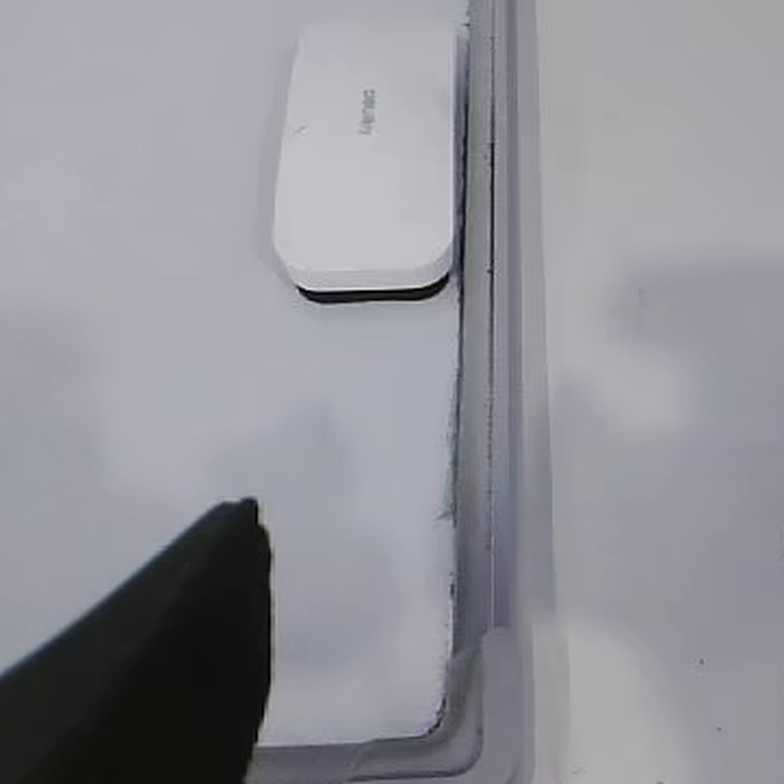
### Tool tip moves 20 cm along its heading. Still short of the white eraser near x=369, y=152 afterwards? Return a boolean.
True

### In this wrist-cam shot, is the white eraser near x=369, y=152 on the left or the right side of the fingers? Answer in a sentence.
The white eraser near x=369, y=152 lies to the gripper's left.

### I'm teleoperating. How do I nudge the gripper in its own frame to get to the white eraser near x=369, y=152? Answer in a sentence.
The gripper should go 5.4 cm left, 2.5 cm down and 28.6 cm forward.

